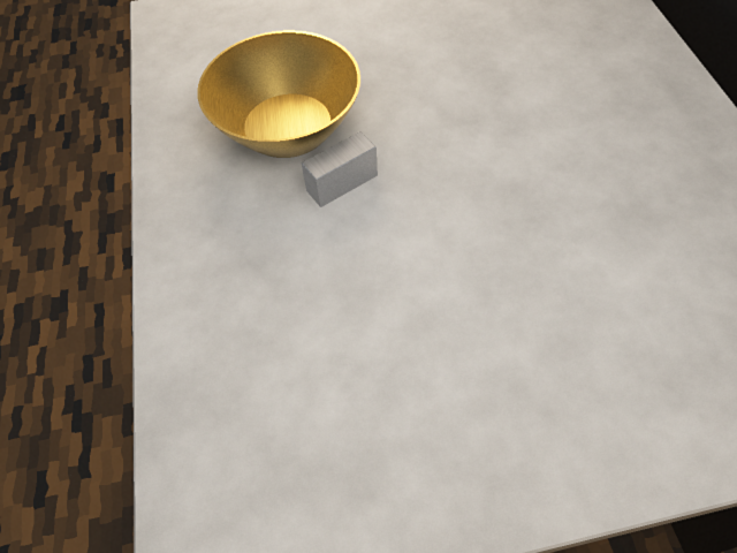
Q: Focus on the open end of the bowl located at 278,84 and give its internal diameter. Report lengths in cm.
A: 16.5
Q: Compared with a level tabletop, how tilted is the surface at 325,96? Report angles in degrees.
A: 54
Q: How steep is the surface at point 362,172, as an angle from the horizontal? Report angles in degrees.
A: 90
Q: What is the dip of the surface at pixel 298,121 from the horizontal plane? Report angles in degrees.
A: 0
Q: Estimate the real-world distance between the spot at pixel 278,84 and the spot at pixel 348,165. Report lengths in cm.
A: 17.6
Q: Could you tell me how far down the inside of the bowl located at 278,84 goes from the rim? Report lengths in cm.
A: 5.8
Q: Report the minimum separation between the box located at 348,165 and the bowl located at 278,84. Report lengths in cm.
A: 1.5
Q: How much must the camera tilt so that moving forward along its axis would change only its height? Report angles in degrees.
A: 32
